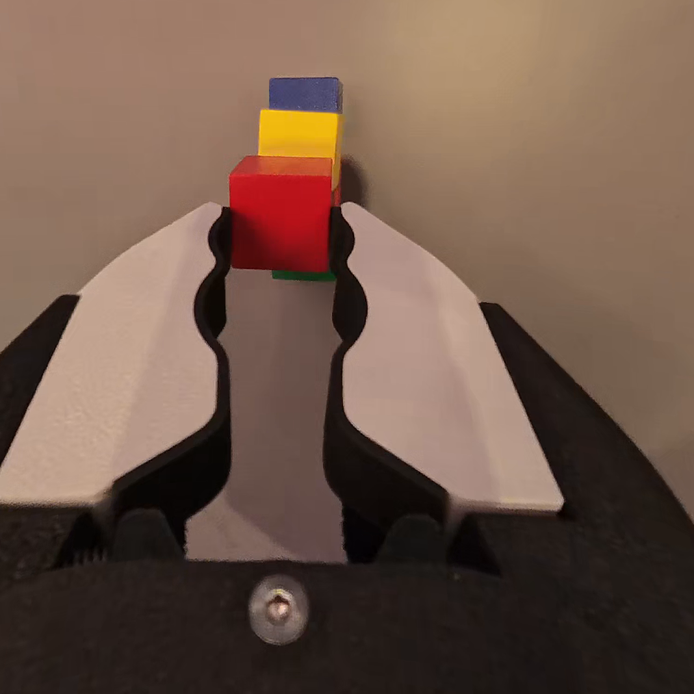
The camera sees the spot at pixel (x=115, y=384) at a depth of 76 millimetres.
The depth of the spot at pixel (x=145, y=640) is 52 millimetres.
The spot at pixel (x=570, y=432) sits 80 millimetres from the camera.
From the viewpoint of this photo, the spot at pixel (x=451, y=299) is 99 millimetres away.
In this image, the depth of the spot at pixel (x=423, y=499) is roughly 71 millimetres.
